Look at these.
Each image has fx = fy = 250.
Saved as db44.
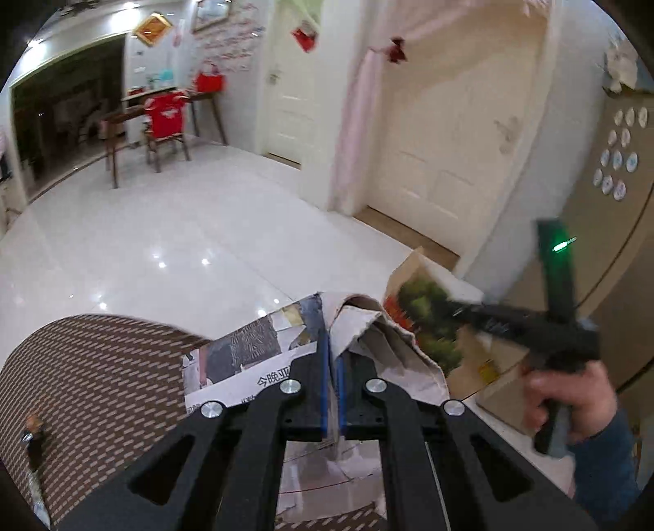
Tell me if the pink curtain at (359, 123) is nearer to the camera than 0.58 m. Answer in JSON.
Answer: {"answer": false}
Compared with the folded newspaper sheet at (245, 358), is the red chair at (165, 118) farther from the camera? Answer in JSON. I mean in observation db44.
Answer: {"answer": true}
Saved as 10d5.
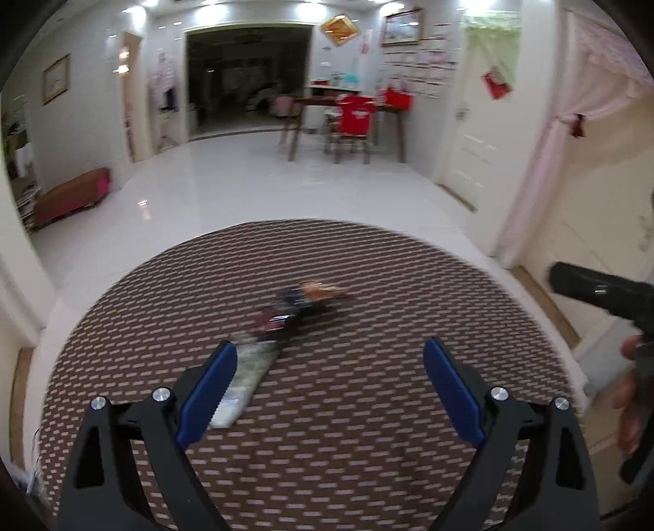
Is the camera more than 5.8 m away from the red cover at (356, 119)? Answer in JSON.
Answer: {"answer": false}
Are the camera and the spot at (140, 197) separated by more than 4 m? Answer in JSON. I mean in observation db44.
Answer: {"answer": false}
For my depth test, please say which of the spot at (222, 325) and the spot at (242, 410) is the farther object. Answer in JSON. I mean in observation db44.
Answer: {"answer": "spot at (222, 325)"}
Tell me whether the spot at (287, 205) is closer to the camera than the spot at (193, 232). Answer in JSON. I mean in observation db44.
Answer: {"answer": false}
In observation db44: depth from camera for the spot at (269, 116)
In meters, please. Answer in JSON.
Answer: {"answer_m": 2.26}
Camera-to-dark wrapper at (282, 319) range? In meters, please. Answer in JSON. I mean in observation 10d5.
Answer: {"answer_m": 0.21}
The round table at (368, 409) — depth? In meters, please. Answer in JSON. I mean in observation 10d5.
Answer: {"answer_m": 0.16}
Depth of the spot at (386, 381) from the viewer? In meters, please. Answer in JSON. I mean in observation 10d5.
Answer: {"answer_m": 0.18}
